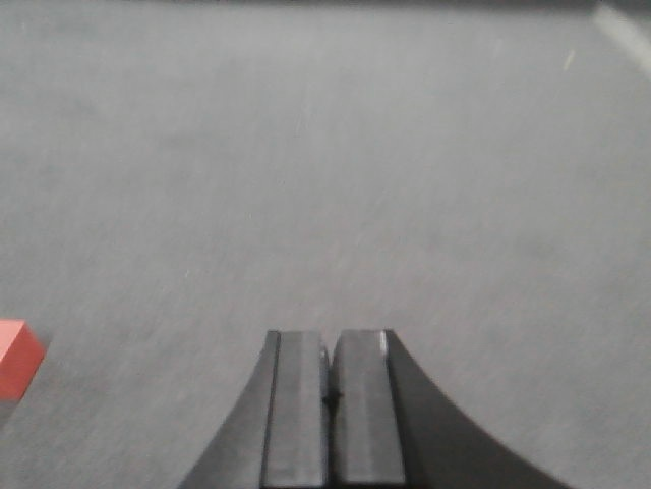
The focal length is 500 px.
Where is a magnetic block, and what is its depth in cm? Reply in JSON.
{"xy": [15, 357], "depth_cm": 30.9}
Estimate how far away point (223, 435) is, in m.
0.08
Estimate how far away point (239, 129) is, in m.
0.55
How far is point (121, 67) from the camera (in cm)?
66.3
